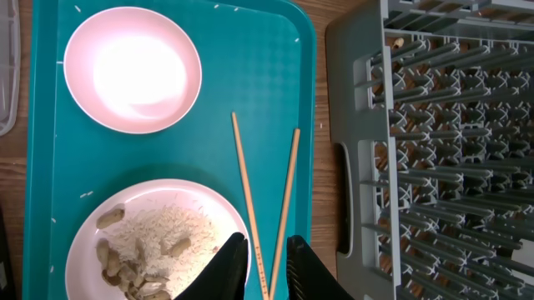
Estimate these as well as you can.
Moving straight along its axis, the tool tip reaches the level of the white plate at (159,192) after 0.178 metres.
The forward distance from the fingertips along the gripper's axis to the pink bowl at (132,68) is 0.224 metres.
Along where the gripper points, the separation between its tips and the chopsticks is 0.207 metres.
The lateral shift required before the jaws line up with the white plate is 0.120 metres left.
According to the wrist camera, the pink bowl sits relative to the claw's center line at 0.024 metres up.
From the hand's current position, the chopsticks are to the left.
Relative to the gripper, the pink bowl is on the left.
